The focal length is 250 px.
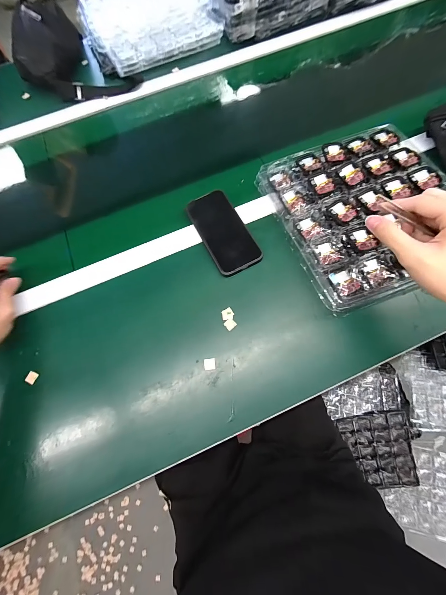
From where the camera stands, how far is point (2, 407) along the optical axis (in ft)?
1.25

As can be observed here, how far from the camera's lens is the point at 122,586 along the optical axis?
858 millimetres

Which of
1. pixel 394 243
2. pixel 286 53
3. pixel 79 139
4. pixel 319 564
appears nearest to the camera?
pixel 394 243

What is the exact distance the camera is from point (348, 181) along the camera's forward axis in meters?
0.41

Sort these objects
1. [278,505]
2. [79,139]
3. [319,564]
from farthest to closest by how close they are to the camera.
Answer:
[79,139] → [278,505] → [319,564]

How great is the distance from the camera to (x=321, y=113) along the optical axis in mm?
2078

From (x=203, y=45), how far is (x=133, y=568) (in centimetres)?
161.4

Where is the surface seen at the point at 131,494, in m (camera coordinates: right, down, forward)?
(-0.353, 0.762, 0.956)

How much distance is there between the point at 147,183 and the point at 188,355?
4.578ft

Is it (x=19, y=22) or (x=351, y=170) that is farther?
(x=19, y=22)

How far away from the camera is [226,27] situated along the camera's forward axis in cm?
60.7

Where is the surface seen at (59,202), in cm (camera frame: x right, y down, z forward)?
(-83.9, -49.0, 127.1)

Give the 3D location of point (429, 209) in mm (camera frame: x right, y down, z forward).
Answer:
(215, -92, 258)

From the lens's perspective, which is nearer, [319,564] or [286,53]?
[319,564]

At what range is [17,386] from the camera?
37.3 centimetres

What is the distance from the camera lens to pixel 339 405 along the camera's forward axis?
0.92m

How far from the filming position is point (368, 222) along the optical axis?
0.30 m

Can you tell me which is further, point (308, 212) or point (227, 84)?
point (227, 84)

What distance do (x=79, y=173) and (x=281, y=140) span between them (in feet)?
6.00

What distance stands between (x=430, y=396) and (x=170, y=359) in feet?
3.44

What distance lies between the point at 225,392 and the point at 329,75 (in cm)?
251.9

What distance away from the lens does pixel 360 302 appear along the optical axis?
1.225 feet

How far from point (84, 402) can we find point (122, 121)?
1.23 m
